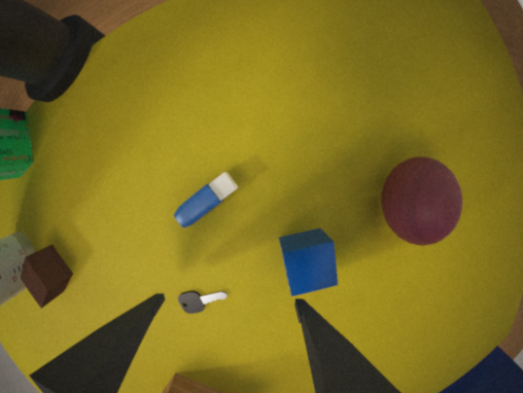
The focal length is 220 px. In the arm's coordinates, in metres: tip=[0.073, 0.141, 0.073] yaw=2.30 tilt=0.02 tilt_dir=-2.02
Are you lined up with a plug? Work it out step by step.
Plug: pixel (205, 199)
Going straight down, the gripper lands at: (231, 284)
Gap right in the picture ~ -0.013 m
Gap up in the picture ~ 0.064 m
Picture right, in the arm's axes = (cos(yaw), sin(yaw)) = (cos(2.30), sin(2.30)) = (-0.666, 0.746)
Picture up, in the arm's axes = (-sin(yaw), cos(yaw)) = (-0.746, -0.666)
Move = gap right * picture right + gap up * picture up = -0.013 * (-0.666, 0.746) + 0.064 * (-0.746, -0.666) = (-0.039, -0.052) m
Goal = tip + move = (0.073, 0.141) + (-0.039, -0.052) = (0.034, 0.089) m
Distance to move = sqrt((-0.039)**2 + (-0.052)**2) = 0.065 m
Lined up (within 0.02 m)? 0.065 >= 0.02, so no
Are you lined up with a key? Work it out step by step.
Key: pixel (197, 301)
Going straight down, the gripper lands at: (231, 284)
Gap right in the picture ~ -0.027 m
Gap up in the picture ~ -0.015 m
Picture right, in the arm's axes = (cos(yaw), sin(yaw)) = (cos(2.30), sin(2.30)) = (-0.666, 0.746)
Picture up, in the arm's axes = (-sin(yaw), cos(yaw)) = (-0.746, -0.666)
Move = gap right * picture right + gap up * picture up = -0.027 * (-0.666, 0.746) + (-0.015) * (-0.746, -0.666) = (0.029, -0.010) m
Goal = tip + move = (0.073, 0.141) + (0.029, -0.010) = (0.102, 0.131) m
Distance to move = sqrt(0.029**2 + (-0.010)**2) = 0.031 m
Lined up (within 0.02 m)? 0.031 >= 0.02, so no
